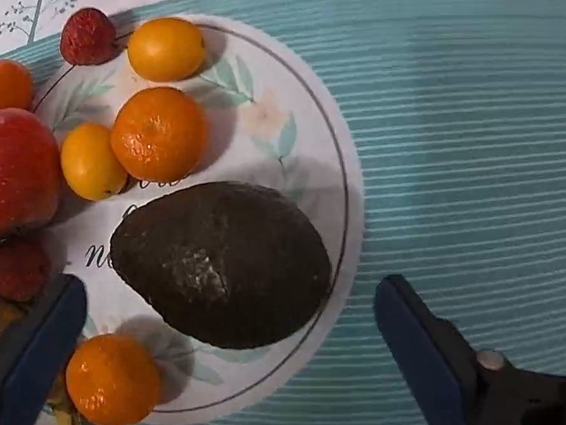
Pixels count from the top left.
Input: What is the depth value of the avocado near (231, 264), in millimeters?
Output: 112 millimeters
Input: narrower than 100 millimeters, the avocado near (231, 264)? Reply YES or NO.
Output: YES
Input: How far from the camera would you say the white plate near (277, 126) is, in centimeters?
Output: 16.5 centimeters
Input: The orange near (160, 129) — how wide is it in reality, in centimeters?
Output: 3.8 centimeters
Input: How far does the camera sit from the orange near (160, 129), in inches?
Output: 5.7 inches
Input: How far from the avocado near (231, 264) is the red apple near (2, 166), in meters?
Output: 0.106 meters
